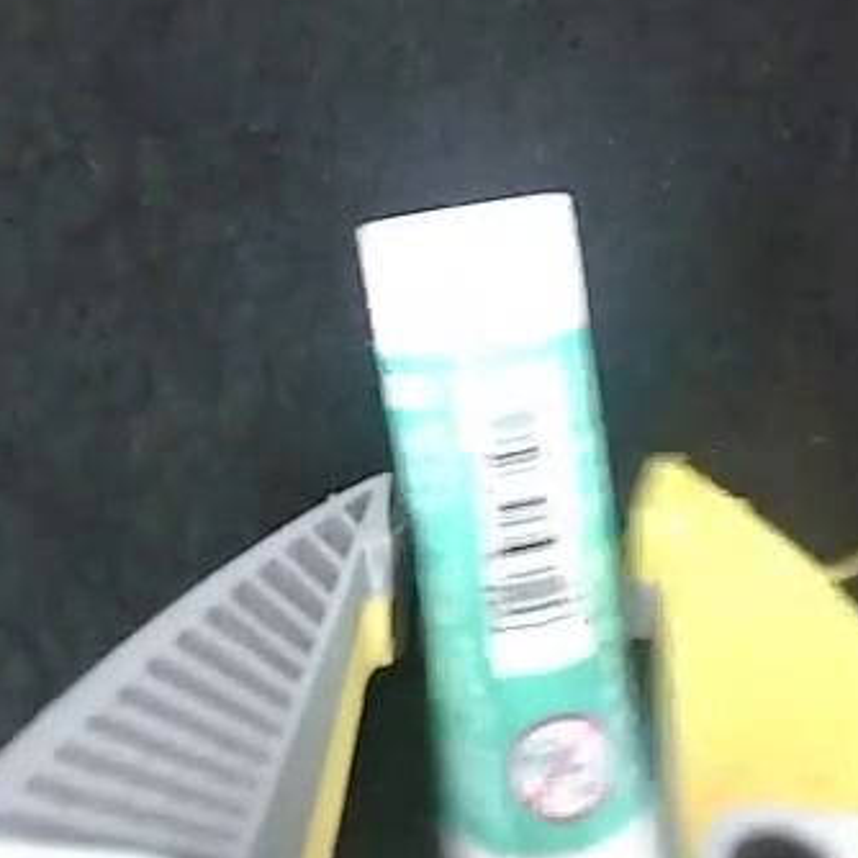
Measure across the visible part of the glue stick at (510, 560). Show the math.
Physical size ~ 2.2 cm
Edges: (416, 574), (615, 546)
Apparent size = sqrt((615 - 416)**2 + (574 - 546)**2) = 201 px
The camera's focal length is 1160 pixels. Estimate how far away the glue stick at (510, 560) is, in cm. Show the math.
Distance = focal length * physical size / apparent size = 1160 * 2.2 / 201 = 12.7 cm
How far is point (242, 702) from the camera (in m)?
0.097
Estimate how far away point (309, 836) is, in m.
0.095
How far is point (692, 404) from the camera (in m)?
0.172
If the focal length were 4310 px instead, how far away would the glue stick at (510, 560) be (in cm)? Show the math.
Distance = focal length * physical size / apparent size = 4310 * 2.2 / 201 = 47.2 cm
